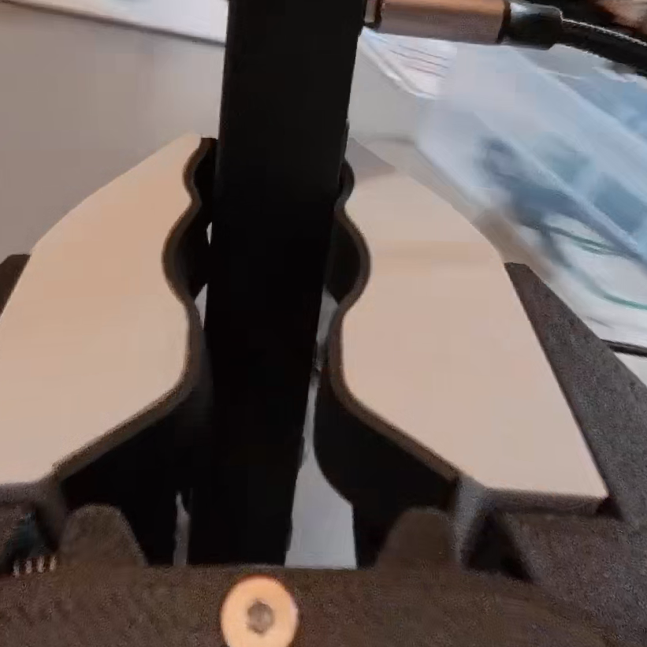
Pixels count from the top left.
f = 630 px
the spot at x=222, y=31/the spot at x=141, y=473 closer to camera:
the spot at x=141, y=473
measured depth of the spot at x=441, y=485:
7.1 cm
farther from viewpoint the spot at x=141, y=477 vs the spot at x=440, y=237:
the spot at x=440, y=237
